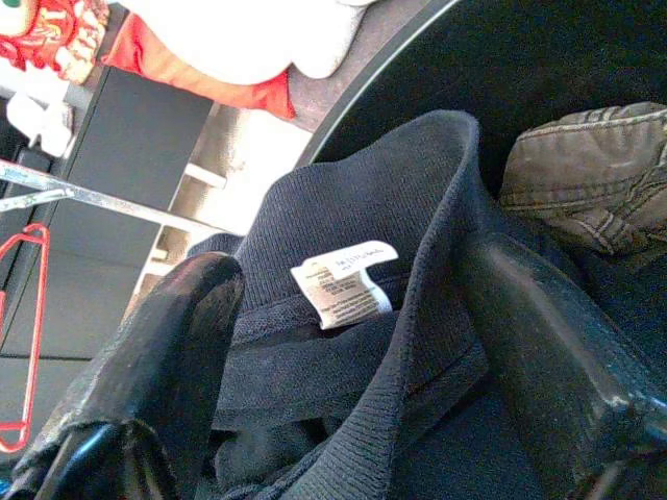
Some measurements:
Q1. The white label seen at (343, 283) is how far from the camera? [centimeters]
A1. 13.9 cm

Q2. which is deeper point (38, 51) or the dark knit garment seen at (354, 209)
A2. Point (38, 51)

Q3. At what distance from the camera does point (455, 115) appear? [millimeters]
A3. 137 mm

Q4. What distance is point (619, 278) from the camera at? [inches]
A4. 5.7 in

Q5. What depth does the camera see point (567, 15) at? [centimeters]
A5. 17.1 cm

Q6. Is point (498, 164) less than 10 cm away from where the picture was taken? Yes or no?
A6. No

